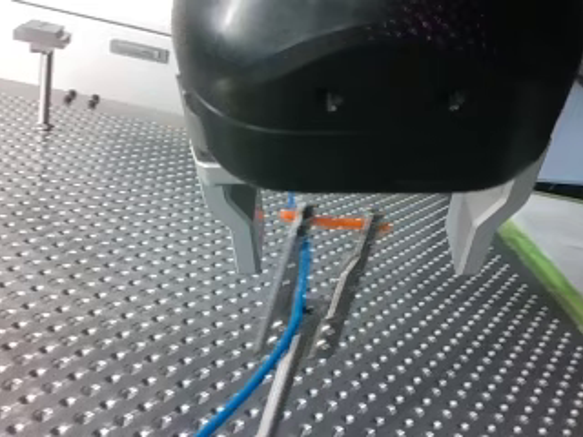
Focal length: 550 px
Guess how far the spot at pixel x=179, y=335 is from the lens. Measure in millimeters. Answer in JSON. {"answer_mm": 368}
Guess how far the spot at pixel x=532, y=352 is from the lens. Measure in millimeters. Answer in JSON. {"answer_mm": 452}
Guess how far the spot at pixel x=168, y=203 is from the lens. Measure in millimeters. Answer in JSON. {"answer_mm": 543}
